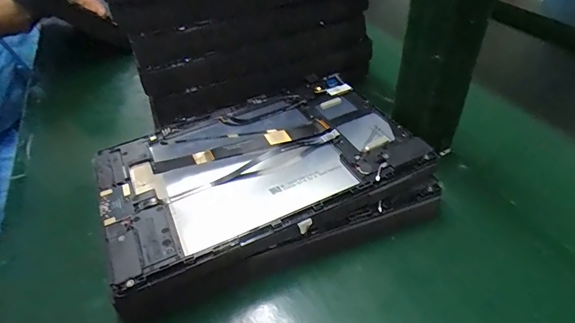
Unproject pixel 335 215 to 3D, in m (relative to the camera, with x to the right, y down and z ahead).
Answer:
(0.033, 0.038, 0.262)

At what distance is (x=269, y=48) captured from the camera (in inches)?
15.23

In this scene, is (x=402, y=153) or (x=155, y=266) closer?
(x=155, y=266)

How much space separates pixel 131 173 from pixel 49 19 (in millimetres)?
426

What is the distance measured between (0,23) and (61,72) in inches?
4.49

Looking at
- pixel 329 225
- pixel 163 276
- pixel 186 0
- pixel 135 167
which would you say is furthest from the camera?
pixel 186 0

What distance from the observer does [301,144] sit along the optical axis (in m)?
0.307

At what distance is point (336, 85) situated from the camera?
37.0 cm

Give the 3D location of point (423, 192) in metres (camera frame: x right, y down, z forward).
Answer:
(0.102, 0.023, 0.282)

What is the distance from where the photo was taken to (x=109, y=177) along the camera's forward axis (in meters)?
0.288

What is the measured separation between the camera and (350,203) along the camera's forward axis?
10.37 inches

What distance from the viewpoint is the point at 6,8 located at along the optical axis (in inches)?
20.11

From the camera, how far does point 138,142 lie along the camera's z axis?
325mm

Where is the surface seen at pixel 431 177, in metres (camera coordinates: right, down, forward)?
(0.111, 0.012, 0.290)

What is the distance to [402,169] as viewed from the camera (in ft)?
0.907

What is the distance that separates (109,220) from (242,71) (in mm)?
201

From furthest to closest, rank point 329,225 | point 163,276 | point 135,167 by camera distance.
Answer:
point 135,167, point 329,225, point 163,276

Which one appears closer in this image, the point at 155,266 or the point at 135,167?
the point at 155,266

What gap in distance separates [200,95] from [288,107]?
9.8 cm

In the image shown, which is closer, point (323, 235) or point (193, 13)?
point (323, 235)

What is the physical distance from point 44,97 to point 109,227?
1.494 feet

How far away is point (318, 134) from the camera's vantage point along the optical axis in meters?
0.311
